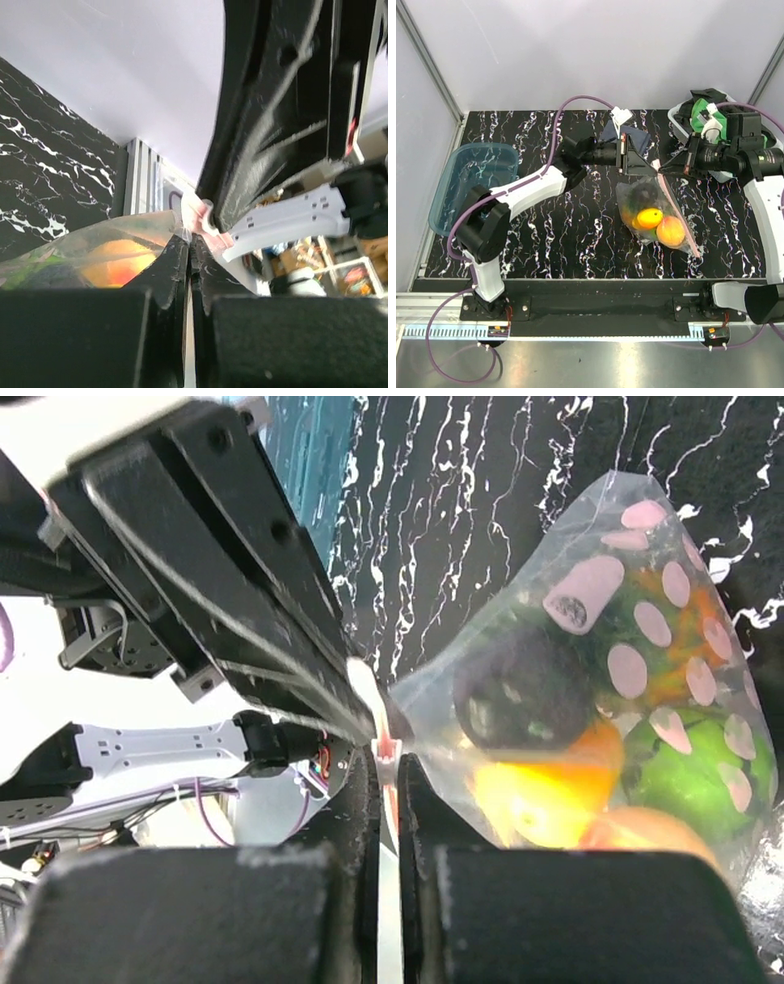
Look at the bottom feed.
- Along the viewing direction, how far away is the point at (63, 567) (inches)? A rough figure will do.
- 8 inches
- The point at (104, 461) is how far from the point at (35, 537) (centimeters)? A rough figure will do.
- 9 centimeters
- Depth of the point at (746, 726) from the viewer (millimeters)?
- 301 millimeters
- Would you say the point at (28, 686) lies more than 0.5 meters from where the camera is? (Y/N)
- N
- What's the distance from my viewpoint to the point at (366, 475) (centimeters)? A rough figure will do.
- 59 centimeters
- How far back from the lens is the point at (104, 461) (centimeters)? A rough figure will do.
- 14 centimeters
